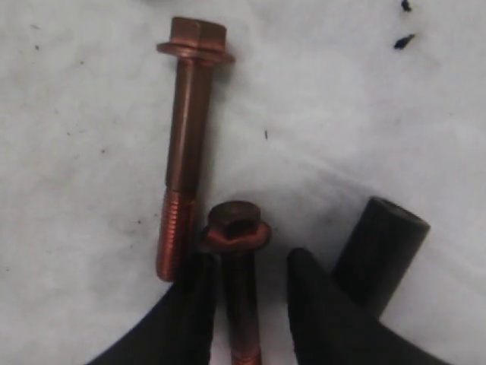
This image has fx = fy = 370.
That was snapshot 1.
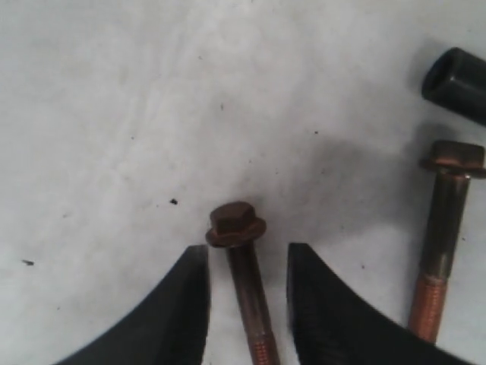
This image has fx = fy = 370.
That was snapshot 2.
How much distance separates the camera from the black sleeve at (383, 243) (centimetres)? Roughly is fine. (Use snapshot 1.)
The scene depth at the black sleeve at (383, 243) is 10 cm.
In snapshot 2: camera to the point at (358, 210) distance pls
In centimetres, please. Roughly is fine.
The point at (358, 210) sits 13 cm from the camera.
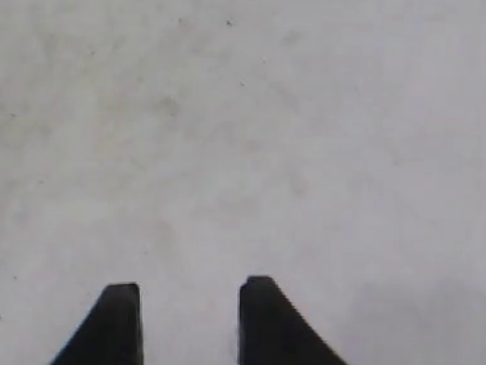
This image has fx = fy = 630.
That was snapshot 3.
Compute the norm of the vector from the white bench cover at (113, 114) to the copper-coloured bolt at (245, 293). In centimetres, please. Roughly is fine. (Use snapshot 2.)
The actual distance between the white bench cover at (113, 114) and the copper-coloured bolt at (245, 293) is close to 8 cm.
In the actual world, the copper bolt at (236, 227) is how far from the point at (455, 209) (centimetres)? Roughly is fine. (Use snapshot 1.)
The actual distance between the copper bolt at (236, 227) and the point at (455, 209) is close to 7 cm.
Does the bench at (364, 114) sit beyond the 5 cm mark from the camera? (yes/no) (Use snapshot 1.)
Yes
